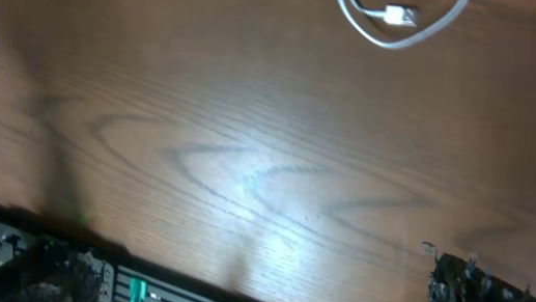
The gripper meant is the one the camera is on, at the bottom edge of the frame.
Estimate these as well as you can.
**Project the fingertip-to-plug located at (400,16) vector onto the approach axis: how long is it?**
about 0.259 metres

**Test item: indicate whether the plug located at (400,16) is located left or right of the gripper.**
right

